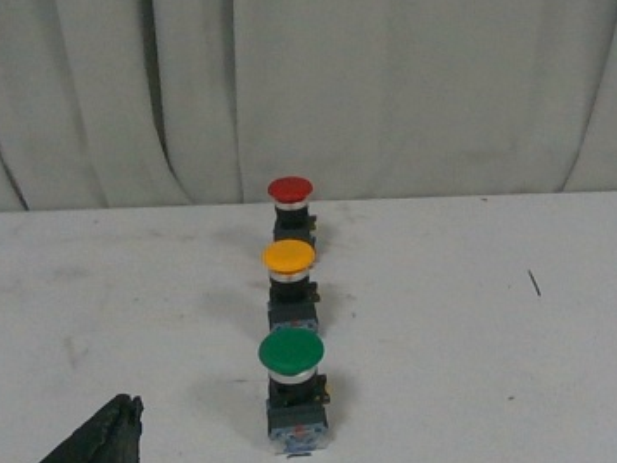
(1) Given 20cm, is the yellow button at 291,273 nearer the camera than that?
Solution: No.
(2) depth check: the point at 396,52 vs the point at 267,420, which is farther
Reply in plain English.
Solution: Seen from the camera, of the point at 396,52 and the point at 267,420 the further one is the point at 396,52.
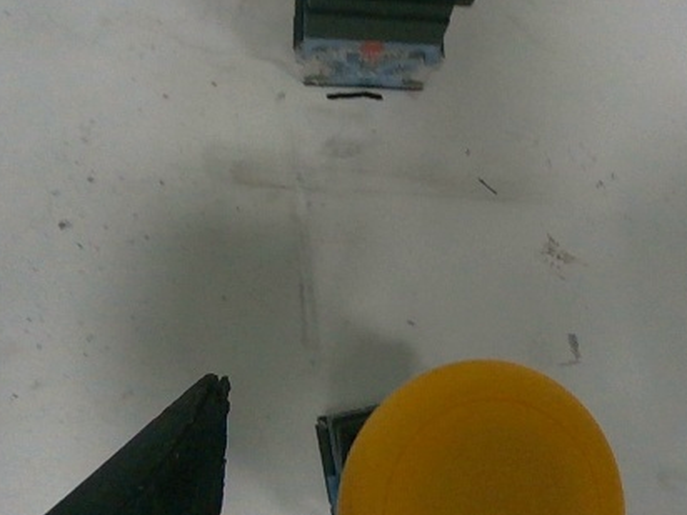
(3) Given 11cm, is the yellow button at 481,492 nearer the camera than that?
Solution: Yes.
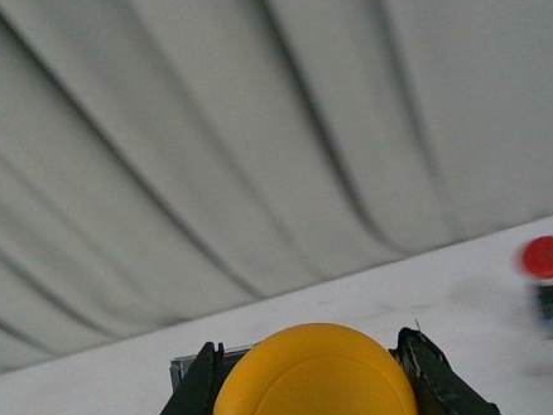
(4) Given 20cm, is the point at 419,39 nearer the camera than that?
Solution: No.
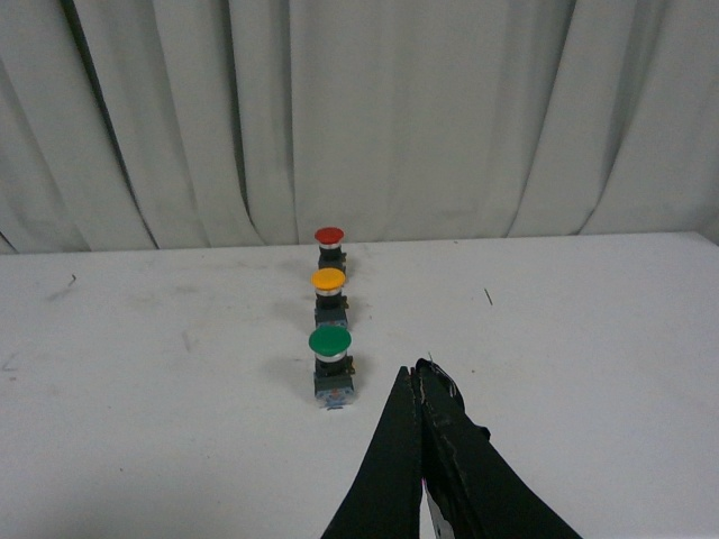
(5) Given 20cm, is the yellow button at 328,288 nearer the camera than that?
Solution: No.
